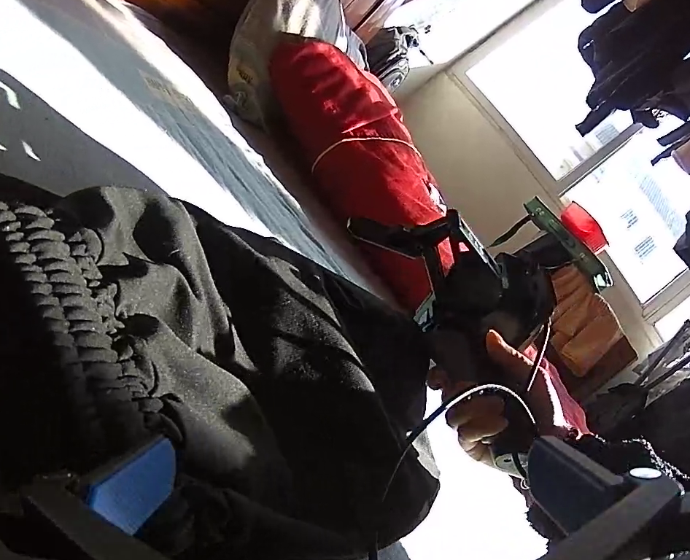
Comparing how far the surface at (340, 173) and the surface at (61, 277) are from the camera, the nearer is the surface at (61, 277).
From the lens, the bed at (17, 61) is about 322 mm away.
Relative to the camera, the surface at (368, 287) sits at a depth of 753 mm.
